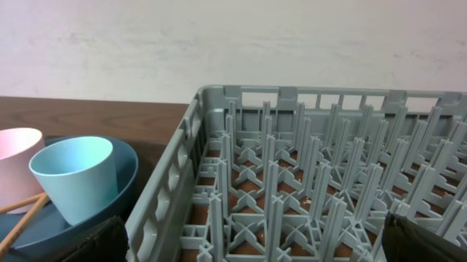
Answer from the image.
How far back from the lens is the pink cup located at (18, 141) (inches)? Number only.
12.2

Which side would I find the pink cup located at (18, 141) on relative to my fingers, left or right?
left

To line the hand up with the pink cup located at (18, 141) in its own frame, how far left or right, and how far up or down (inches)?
10.9 to the left, then 2.2 down

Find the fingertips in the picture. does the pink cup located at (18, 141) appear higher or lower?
higher

